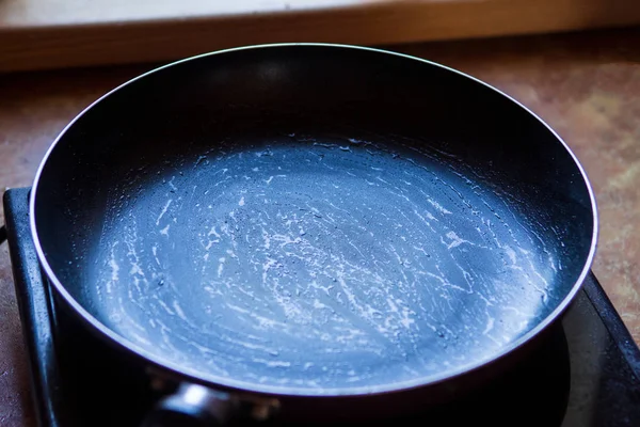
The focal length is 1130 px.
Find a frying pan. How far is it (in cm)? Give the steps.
Position in the image: (312, 227)
Edges: (34, 227), (593, 232)
Span in the image = sqrt((593 - 34)^2 + (232 - 227)^2) = 559 px
Real span ≈ 29.2 cm
Depth = focal length * real span / span in the image = 1130 * 29.2 / 559 = 59.0 cm
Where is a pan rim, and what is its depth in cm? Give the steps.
Position in the image: (293, 389)
Edges: (37, 252), (592, 261)
Span in the image = sqrt((592 - 37)^2 + (261 - 252)^2) = 555 px
Real span ≈ 22.8 cm
Depth = focal length * real span / span in the image = 1130 * 22.8 / 555 = 46.4 cm
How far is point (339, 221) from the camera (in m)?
0.605
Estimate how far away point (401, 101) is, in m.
0.674
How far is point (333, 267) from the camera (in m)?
0.574
